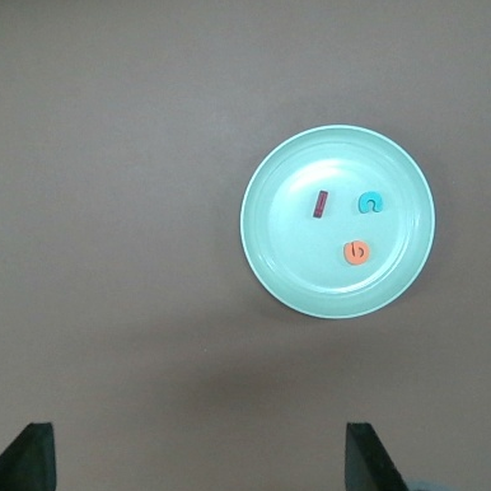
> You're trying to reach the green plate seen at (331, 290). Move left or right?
The answer is right.
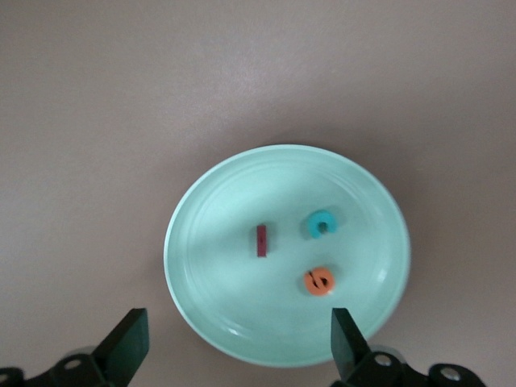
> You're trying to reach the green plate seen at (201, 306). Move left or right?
The answer is left.
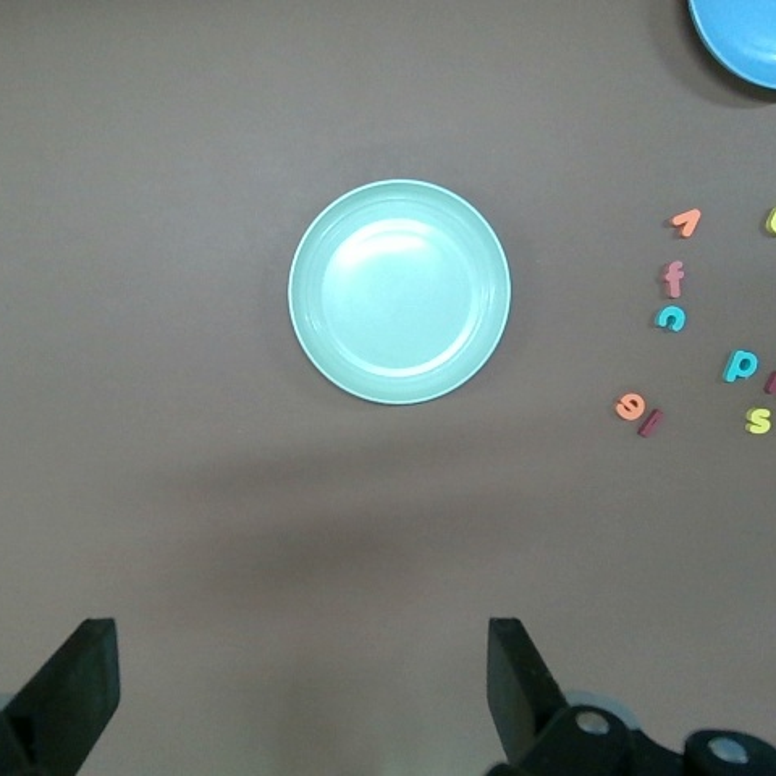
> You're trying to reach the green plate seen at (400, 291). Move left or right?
The answer is right.
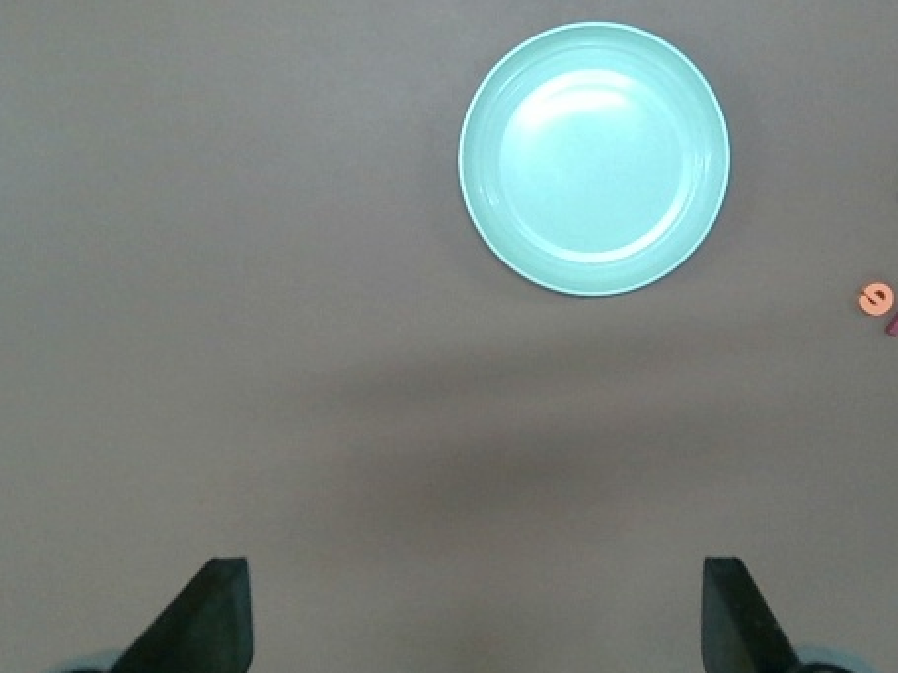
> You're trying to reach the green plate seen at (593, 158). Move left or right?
The answer is right.
